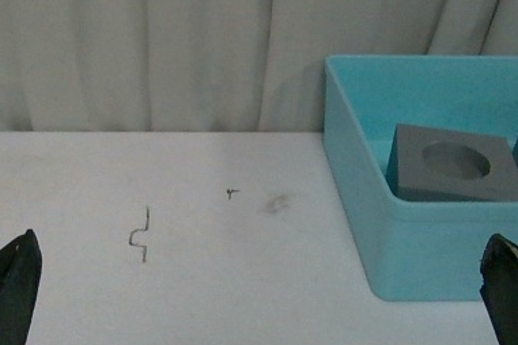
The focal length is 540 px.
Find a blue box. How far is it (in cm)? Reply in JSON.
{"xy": [420, 247], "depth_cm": 37.6}
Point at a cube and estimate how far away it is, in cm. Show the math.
Pixel: (435, 165)
Edges: (389, 162), (514, 162)
Apparent span = 514 - 389 = 125 px
Real span ≈ 9.5 cm
Depth = focal length * real span / apparent span = 540 * 9.5 / 125 = 41.0 cm
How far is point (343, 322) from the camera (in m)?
0.398
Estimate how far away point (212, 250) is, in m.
0.460
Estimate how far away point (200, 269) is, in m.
0.442
